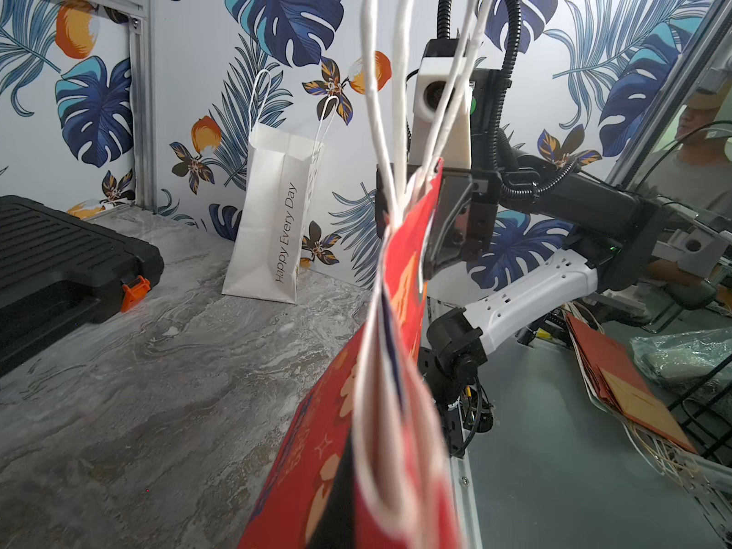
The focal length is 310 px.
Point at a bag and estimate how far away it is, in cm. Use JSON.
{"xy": [283, 155], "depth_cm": 53.2}
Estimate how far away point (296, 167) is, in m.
0.531
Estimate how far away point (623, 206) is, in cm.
39.3
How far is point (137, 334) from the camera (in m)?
0.455
